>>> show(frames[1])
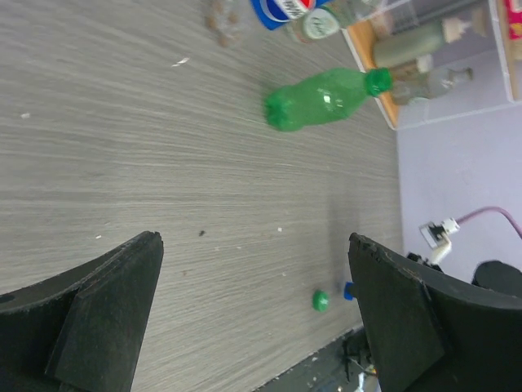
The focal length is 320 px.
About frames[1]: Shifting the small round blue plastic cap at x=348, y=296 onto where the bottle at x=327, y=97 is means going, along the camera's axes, 7.2 centimeters to the left, 28.3 centimeters up and 17.3 centimeters back.
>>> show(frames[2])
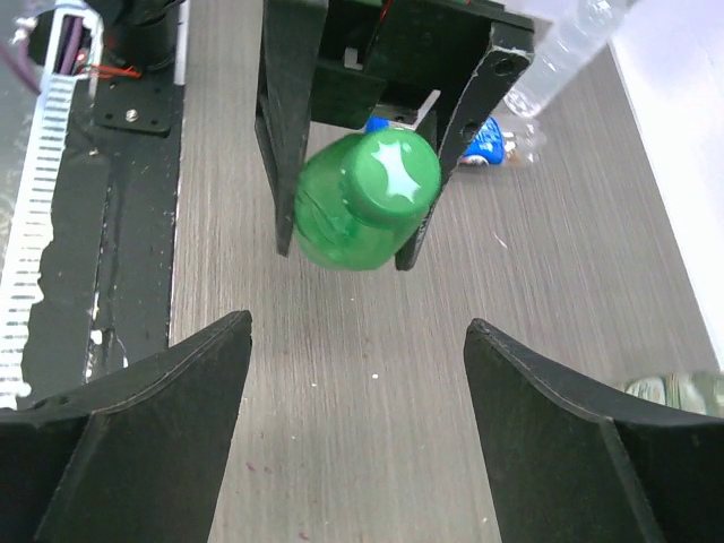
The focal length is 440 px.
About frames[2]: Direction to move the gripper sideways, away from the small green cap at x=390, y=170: left.
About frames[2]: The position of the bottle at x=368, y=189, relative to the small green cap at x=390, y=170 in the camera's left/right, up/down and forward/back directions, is 0.7 centimeters to the left, 0.6 centimeters down and 0.1 centimeters back.
